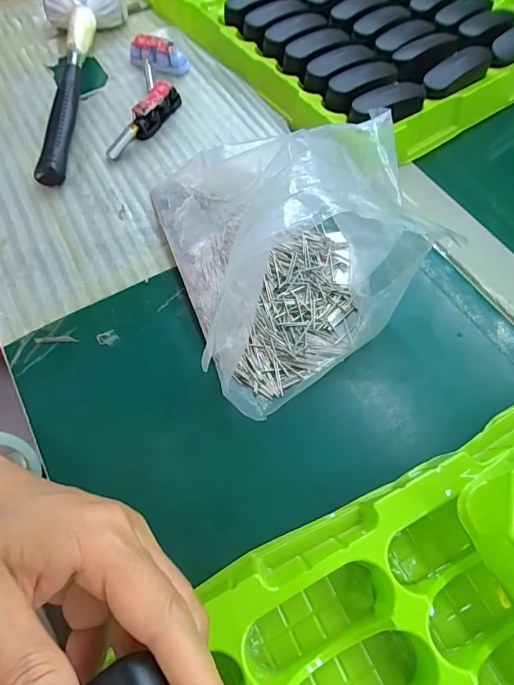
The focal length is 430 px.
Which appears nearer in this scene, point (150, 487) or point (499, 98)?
point (150, 487)

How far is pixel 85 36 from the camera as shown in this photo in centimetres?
38.4

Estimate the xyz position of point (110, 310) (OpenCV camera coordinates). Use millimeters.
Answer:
(-100, -22, 291)

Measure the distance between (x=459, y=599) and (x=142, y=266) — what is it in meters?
0.27

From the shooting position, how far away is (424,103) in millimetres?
333

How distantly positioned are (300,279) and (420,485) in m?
0.15

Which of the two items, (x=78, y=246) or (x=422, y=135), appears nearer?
(x=78, y=246)

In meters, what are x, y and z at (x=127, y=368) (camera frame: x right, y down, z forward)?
(-0.084, 0.017, 0.276)

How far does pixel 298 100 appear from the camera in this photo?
343 mm

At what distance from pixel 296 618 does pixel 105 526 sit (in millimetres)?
117

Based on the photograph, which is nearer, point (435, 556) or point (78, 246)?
point (435, 556)

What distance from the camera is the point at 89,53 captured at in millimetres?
398

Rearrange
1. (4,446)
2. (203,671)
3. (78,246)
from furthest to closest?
1. (78,246)
2. (4,446)
3. (203,671)

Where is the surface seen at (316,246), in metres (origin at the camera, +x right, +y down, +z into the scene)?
(0.042, -0.068, 0.302)

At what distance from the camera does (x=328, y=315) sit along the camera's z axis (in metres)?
0.28

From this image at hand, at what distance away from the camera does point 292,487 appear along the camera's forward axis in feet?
0.81

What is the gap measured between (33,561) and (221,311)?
17.3 centimetres

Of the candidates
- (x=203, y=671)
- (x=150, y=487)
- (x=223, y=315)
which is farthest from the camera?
(x=223, y=315)

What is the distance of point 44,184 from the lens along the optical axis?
33.8cm

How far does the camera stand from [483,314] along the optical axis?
0.922ft

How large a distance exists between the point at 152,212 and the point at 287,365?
0.16 metres

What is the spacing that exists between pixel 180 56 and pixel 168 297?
0.803 feet

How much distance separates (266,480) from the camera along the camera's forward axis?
248mm
